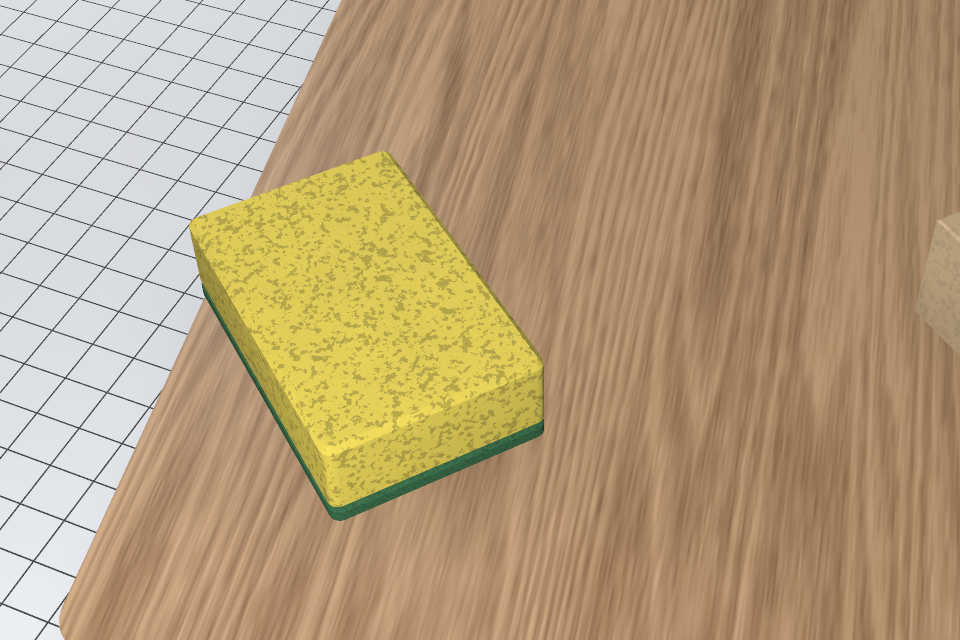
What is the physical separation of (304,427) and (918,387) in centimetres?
19.9

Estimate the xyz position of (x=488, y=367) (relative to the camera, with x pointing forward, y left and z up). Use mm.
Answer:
(496, -3, -14)

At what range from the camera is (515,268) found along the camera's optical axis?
57.3cm

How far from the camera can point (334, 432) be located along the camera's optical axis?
48.0 cm

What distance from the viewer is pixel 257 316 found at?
51.3 cm

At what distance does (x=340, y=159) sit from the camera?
615 mm

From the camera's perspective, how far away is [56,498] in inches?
20.22

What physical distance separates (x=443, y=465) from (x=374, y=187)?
103mm

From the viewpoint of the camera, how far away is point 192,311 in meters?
0.567

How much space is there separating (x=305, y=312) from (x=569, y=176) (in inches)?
5.36

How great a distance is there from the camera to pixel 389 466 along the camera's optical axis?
19.43 inches

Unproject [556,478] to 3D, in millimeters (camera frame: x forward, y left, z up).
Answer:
(510, -24, -49)

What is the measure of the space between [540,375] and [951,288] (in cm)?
13.9

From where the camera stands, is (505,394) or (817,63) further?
(817,63)

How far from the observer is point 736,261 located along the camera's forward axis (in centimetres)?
57.3

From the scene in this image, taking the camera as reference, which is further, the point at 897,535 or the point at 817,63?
the point at 817,63

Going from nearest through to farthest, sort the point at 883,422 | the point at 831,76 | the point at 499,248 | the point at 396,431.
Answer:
1. the point at 396,431
2. the point at 883,422
3. the point at 499,248
4. the point at 831,76
